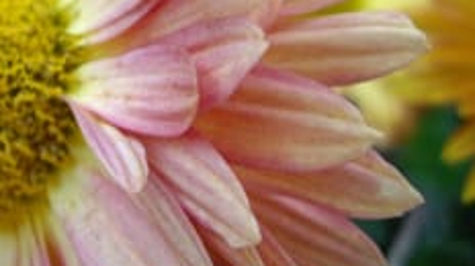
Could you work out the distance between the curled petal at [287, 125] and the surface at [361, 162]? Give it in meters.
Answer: 0.006 m.
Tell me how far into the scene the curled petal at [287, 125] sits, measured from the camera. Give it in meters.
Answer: 0.113 m.
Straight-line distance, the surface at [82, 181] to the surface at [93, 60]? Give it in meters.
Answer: 0.009 m.
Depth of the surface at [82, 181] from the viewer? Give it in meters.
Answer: 0.123 m.
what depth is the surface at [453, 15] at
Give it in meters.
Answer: 0.134 m.
